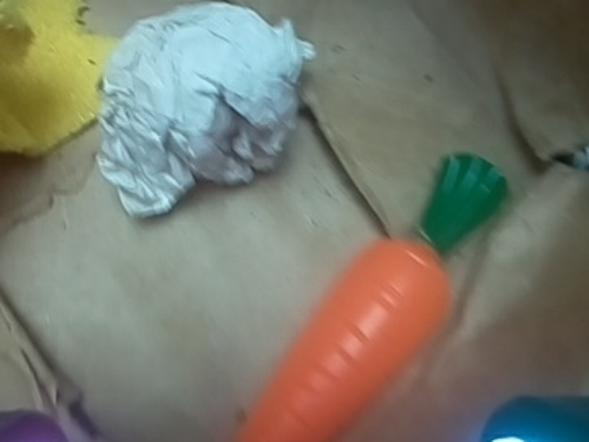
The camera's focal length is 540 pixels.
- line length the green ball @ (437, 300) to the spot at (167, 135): not found
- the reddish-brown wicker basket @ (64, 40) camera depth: reddish-brown wicker basket not found
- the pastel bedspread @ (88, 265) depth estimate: not in view
- lens-to-spot at (511, 64) distance: 180mm
- pixel of the carrot: (342, 359)
- the crumpled white paper ball @ (203, 102) distance from the spot at (211, 51): 12mm
